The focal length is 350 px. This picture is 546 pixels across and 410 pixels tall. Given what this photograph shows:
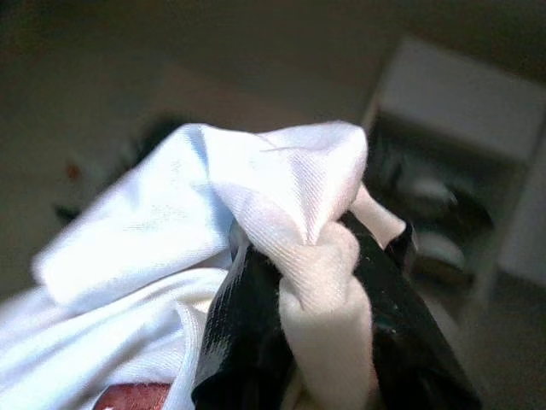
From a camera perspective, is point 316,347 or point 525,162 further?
point 525,162

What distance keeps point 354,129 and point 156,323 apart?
72 mm

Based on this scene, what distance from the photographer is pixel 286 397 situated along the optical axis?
0.189 feet

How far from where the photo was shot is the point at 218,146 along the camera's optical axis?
0.302 feet

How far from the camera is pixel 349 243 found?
0.200 ft

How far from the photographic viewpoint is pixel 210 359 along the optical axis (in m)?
0.057

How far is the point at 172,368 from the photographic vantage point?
0.079 m

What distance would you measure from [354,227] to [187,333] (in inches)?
1.66

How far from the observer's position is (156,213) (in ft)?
0.353

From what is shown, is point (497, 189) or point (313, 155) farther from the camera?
point (497, 189)

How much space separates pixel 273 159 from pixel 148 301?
0.057m

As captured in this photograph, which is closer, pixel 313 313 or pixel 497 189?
pixel 313 313

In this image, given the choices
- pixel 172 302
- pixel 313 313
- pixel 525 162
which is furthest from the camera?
pixel 525 162

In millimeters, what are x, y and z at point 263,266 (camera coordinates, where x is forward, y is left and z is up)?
(62, 2, -12)

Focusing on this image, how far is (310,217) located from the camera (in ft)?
0.208

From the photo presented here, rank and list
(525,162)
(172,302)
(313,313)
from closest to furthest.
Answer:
1. (313,313)
2. (172,302)
3. (525,162)

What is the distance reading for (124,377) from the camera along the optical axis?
8.7 centimetres

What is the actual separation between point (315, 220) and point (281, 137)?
4.5 centimetres

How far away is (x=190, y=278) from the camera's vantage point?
0.095 metres

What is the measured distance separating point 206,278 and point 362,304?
5.2 cm

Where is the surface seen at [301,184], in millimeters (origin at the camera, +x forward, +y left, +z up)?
(66, -5, 3)

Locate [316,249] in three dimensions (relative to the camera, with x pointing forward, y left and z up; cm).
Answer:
(5.8, -0.7, -0.8)
